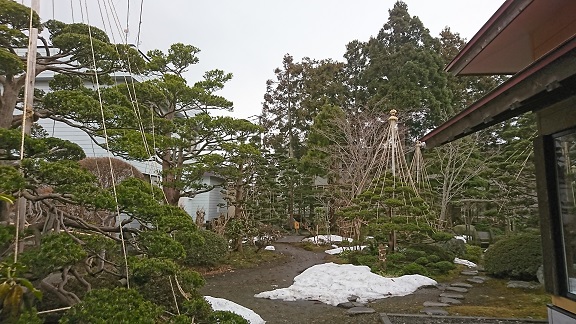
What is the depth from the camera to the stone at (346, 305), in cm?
610.5
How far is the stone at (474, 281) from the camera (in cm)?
805.5
